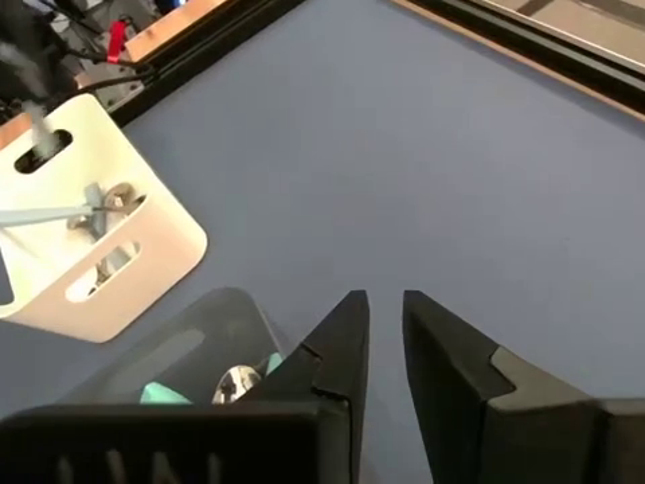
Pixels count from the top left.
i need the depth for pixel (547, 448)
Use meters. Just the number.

0.05

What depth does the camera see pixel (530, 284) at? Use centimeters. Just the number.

26

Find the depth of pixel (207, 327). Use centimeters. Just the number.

25

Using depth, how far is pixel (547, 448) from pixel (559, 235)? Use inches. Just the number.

10

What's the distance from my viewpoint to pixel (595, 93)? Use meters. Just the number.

0.31

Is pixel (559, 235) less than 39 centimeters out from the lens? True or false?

True

